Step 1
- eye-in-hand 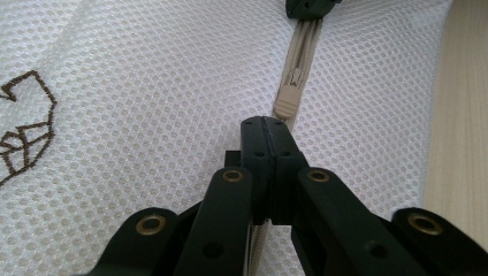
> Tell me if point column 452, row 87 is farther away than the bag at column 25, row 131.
Yes.
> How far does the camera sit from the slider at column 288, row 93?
That's 5.1 inches.
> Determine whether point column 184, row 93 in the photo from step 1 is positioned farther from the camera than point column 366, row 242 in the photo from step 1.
Yes.
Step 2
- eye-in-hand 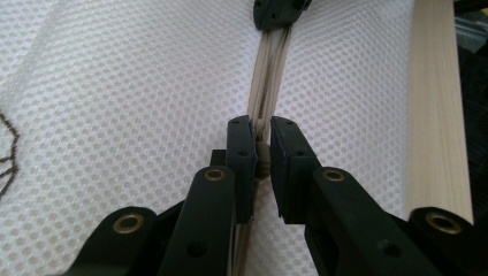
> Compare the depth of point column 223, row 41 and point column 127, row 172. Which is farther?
The farther one is point column 223, row 41.
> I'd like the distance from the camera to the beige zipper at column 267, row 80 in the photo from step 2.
I'd estimate 5.3 inches.
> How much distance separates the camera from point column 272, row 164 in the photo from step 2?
3.7 inches from the camera.
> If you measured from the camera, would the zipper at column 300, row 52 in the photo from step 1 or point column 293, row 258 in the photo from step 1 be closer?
It looks like point column 293, row 258 in the photo from step 1 is nearer.
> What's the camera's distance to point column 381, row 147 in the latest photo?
Around 5.1 inches.
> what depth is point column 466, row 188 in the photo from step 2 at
Maybe 5.1 inches.
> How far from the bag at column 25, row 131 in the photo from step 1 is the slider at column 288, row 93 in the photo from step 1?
Looks like 4.7 inches.
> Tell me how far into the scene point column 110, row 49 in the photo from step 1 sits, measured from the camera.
It's 4.8 inches away.
